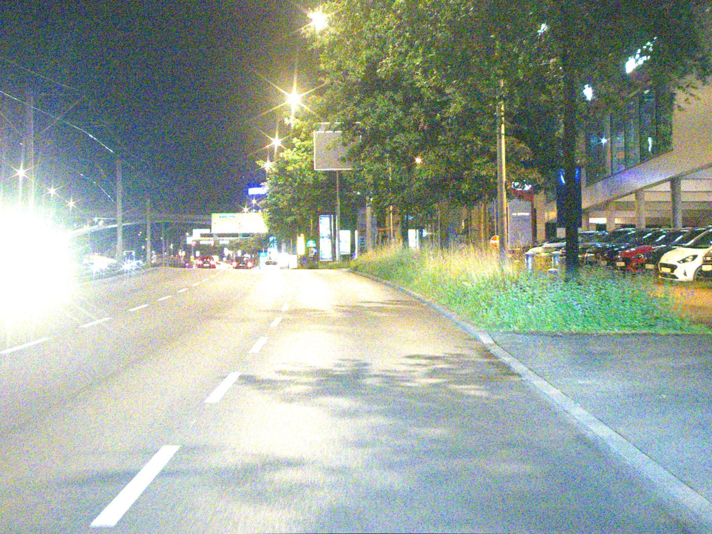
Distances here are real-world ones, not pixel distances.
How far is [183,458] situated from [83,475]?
0.84 meters

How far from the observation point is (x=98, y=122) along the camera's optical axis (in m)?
58.7

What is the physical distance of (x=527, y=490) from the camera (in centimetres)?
932

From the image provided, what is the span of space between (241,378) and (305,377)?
0.70 metres

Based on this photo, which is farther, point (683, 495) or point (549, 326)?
point (549, 326)

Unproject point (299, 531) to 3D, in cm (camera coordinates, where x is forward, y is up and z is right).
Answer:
(803, -139, -30)

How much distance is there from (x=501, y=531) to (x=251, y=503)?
1589 mm

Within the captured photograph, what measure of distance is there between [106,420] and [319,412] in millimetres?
1860

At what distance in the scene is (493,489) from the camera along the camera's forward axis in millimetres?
9298

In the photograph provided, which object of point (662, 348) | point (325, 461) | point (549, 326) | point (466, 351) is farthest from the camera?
point (549, 326)

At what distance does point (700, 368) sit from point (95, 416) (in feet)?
21.3

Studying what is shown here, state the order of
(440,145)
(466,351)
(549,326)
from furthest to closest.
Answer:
(440,145)
(549,326)
(466,351)

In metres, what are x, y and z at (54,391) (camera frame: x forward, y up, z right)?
(15.20, -1.23, -3.00)

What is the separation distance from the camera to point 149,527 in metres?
8.11

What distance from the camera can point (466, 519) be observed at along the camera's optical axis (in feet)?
27.4

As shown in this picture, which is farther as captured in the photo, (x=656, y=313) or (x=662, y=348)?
(x=656, y=313)

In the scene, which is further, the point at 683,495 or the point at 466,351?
the point at 466,351

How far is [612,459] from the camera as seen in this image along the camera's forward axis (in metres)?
10.6

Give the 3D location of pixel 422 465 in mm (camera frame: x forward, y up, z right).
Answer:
(10228, -1323, 445)

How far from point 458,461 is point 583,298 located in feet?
38.6

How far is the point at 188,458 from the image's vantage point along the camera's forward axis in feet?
34.7

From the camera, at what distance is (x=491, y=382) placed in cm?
1617

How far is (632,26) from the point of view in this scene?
2071 cm
